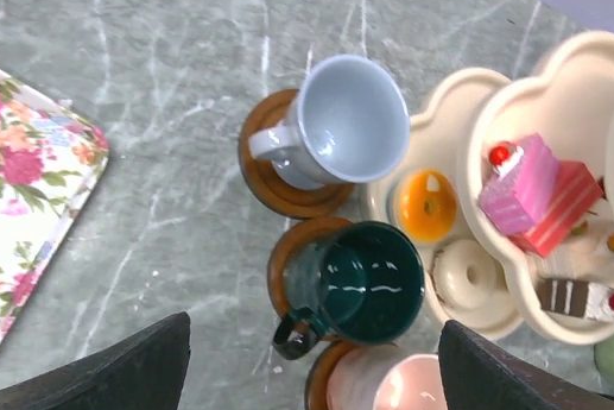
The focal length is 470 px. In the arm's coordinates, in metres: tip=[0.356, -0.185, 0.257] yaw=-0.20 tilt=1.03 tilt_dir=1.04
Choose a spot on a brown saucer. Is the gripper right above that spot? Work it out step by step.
Brown saucer: pixel (295, 203)
Where the gripper would land: (181, 313)
Gap right in the picture ≈ 0.087 m
Gap up in the picture ≈ 0.093 m
Picture right, in the arm's axes = (cos(yaw), sin(yaw)) = (cos(-0.20), sin(-0.20)) = (0.980, -0.199)
Picture up, in the arm's axes = (-sin(yaw), cos(yaw)) = (0.199, 0.980)
Move = gap right × picture right + gap up × picture up = 0.087 × (0.980, -0.199) + 0.093 × (0.199, 0.980) = (0.104, 0.074) m
New position = tip + move = (0.356, -0.185) + (0.104, 0.074) = (0.460, -0.111) m
Length of the move = √(0.104² + 0.074²) = 0.128 m
Lined up (within 0.02 m)? 0.128 ≥ 0.02, so no
